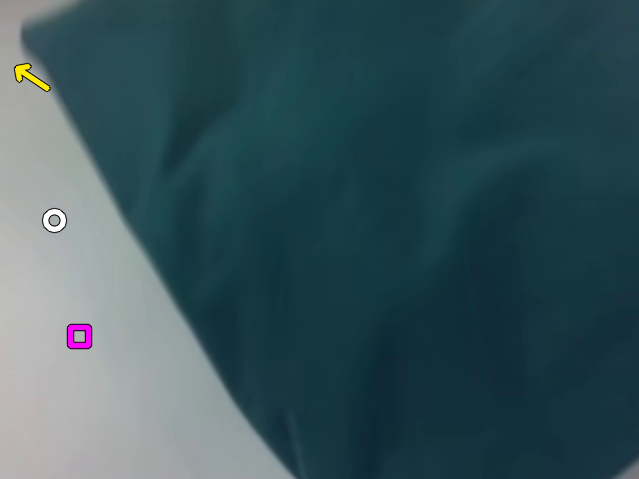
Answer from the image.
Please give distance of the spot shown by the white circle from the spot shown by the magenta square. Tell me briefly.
~5.9 cm
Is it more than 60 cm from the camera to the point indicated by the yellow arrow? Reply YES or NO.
NO
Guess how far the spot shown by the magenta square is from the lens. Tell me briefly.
Maybe 29.2 cm.
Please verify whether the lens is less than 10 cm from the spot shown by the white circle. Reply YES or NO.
NO
